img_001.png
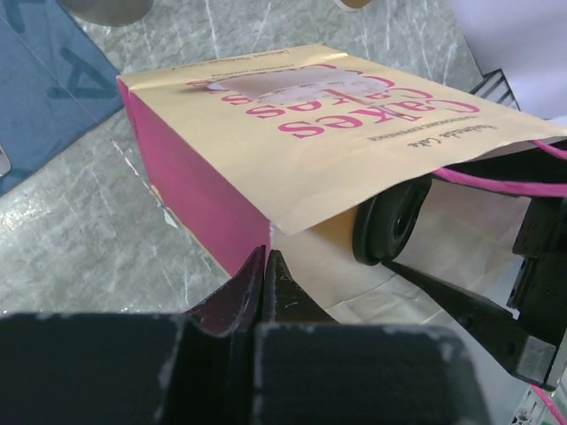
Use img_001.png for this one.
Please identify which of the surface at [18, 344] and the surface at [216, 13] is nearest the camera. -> the surface at [18, 344]
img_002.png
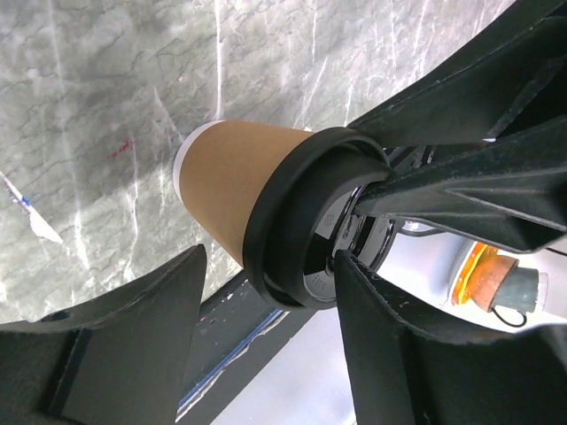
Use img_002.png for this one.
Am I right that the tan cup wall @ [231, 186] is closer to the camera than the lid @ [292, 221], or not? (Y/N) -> N
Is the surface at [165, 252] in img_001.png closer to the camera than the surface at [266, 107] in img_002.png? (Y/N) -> N
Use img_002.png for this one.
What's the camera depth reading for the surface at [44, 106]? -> approx. 5.7 in
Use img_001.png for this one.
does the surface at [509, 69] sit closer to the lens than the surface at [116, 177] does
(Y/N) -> N
